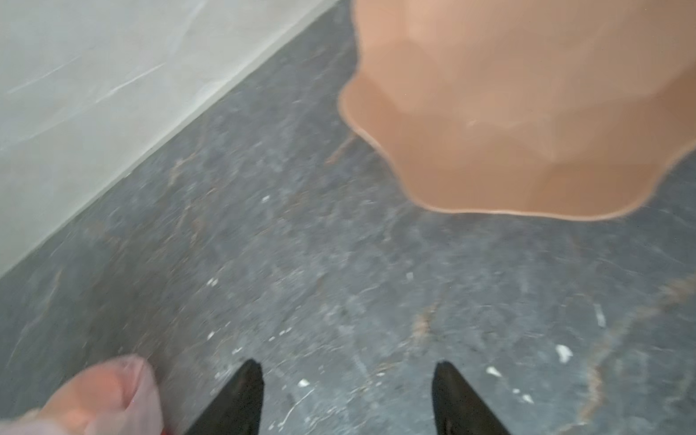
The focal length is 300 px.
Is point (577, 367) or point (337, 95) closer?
point (577, 367)

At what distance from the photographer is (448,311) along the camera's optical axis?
242 mm

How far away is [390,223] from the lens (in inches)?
10.73

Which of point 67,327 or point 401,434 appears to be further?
point 67,327

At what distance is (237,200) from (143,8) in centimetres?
21.0

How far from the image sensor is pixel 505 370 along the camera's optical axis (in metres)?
0.220

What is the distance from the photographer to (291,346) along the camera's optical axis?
291 mm

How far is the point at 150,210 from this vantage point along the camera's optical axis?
410mm

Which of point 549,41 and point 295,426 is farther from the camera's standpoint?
point 295,426

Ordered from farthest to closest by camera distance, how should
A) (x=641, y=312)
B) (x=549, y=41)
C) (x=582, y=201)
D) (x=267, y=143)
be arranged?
(x=267, y=143) → (x=549, y=41) → (x=641, y=312) → (x=582, y=201)

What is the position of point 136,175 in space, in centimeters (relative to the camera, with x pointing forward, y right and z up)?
(43.7, -31.1, 6.0)

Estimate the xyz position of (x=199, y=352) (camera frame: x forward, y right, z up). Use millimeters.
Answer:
(335, -164, -138)

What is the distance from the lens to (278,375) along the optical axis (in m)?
0.292

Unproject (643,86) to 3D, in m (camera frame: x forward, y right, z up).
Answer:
(0.195, 0.196, 0.082)

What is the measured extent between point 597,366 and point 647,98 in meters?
0.167

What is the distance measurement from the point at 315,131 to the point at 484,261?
205mm

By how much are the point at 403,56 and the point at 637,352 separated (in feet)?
0.865

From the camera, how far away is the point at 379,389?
0.252 meters

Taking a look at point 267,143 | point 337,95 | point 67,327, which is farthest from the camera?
point 67,327

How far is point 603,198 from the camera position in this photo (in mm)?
164

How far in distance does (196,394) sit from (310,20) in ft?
1.380

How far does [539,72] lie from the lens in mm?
241

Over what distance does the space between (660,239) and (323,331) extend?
0.258 meters
